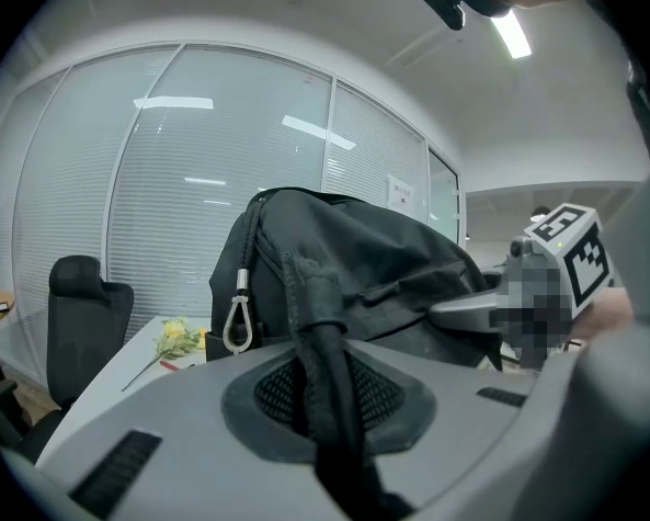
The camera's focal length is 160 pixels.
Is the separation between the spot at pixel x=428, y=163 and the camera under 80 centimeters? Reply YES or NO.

NO

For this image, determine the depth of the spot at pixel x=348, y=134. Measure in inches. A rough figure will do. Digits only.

36

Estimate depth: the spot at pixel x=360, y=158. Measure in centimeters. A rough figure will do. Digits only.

98

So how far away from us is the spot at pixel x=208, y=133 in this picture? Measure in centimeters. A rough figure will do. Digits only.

57

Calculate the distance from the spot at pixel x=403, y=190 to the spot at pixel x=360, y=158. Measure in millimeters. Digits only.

469

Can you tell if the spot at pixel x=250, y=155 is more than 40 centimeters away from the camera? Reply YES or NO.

YES

